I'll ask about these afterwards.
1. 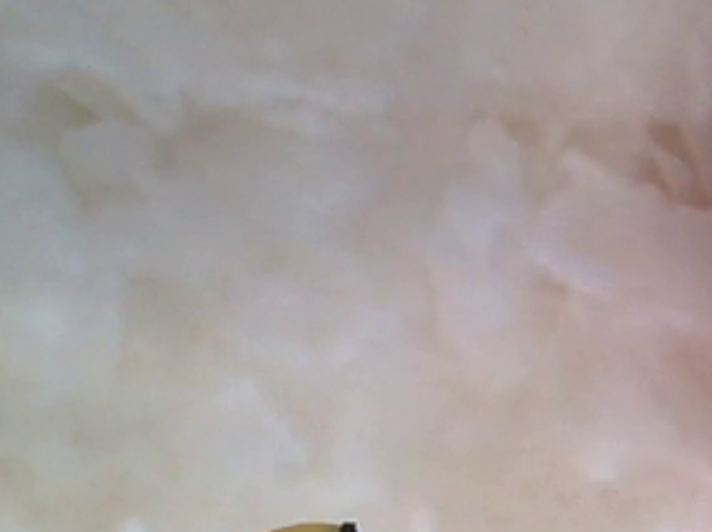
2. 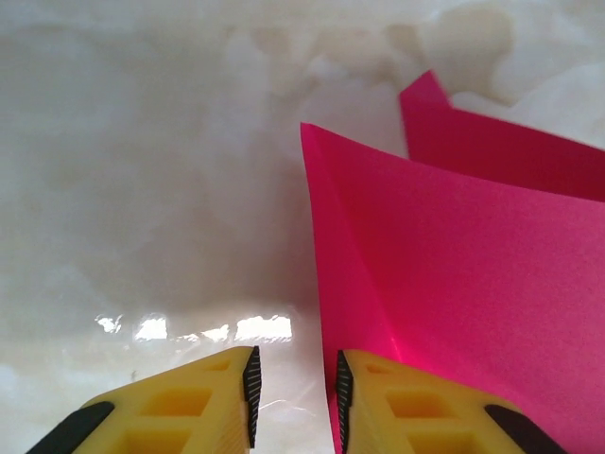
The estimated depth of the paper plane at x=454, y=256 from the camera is 12.1 cm.
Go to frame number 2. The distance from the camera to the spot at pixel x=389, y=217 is 11.4 cm.
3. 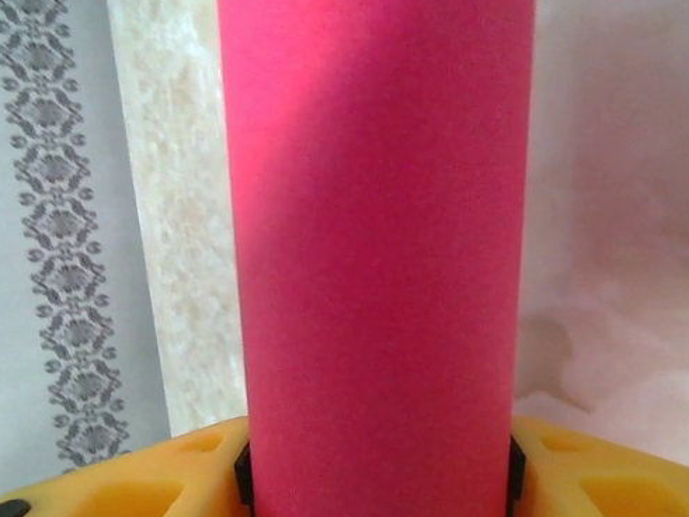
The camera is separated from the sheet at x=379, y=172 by 6.3 cm.
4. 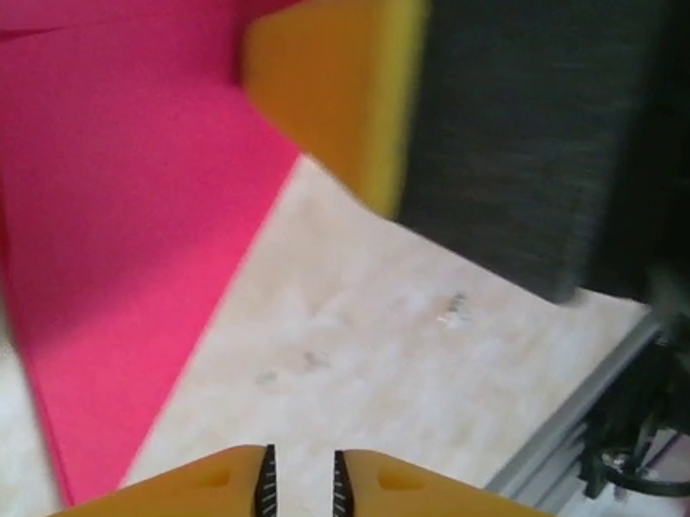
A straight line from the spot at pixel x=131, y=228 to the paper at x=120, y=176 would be 1.0 cm long.
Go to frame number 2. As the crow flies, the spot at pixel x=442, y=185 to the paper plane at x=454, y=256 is 2.4 cm.
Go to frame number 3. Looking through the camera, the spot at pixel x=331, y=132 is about 6.3 cm away.
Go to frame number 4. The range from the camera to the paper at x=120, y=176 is 10.8 cm.
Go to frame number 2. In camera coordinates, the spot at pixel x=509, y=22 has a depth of 10.6 cm.
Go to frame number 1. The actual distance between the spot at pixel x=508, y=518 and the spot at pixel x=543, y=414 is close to 2.4 cm.
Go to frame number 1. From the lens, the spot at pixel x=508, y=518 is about 21.9 cm away.
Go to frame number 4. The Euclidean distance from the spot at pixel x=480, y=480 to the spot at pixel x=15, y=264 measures 22.3 cm.
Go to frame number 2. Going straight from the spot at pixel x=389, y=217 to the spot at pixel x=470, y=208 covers 2.8 cm.
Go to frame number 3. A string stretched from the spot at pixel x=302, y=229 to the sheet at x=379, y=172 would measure 1.2 cm.
